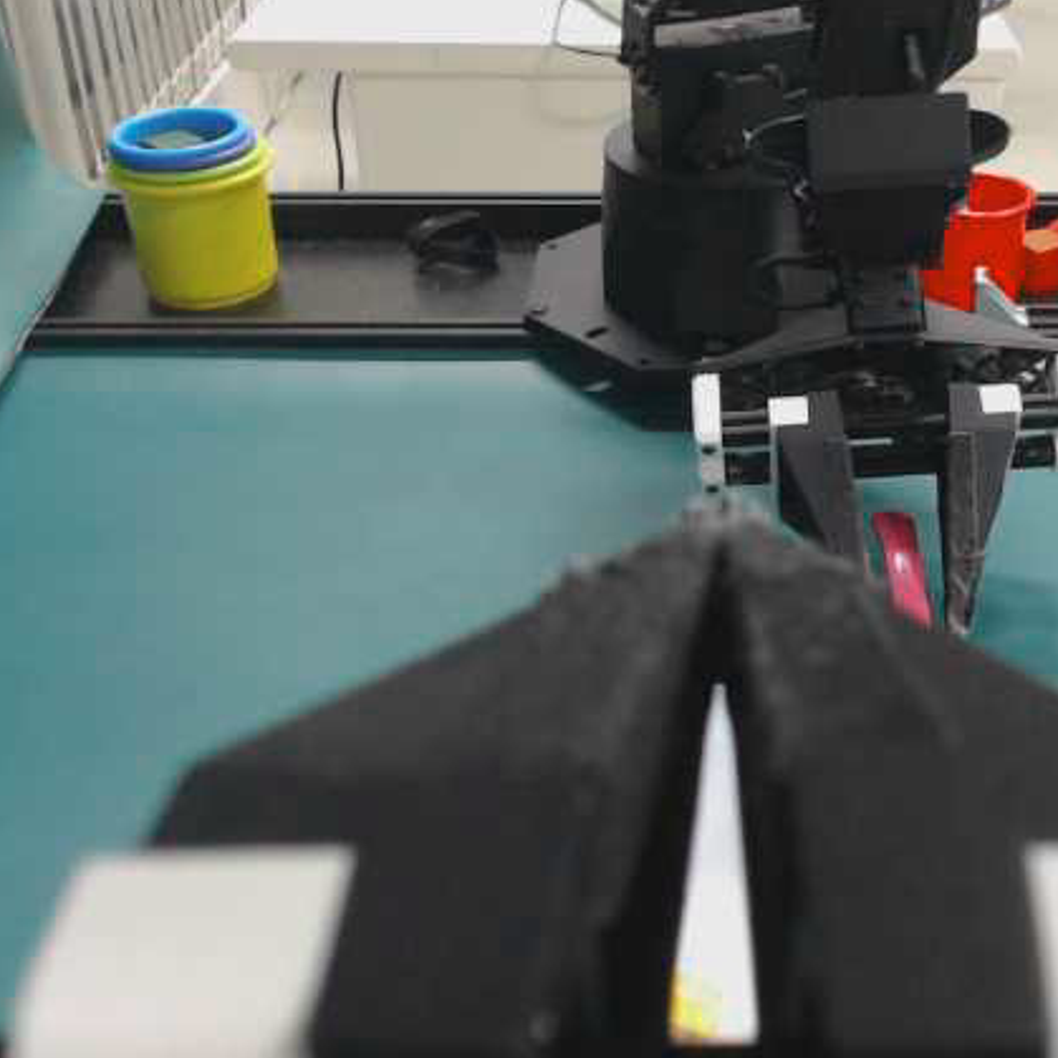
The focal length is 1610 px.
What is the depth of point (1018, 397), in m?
0.538
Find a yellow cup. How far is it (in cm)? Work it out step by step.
Location: (195, 210)
Edges: (192, 173), (213, 308)
Size in the image = sqrt((213 - 192)^2 + (308 - 173)^2) = 137 px
Real size ≈ 7.1 cm
Depth = focal length * real size / size in the image = 1610 * 7.1 / 137 = 83.4 cm
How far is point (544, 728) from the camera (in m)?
0.071
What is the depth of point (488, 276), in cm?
85.9
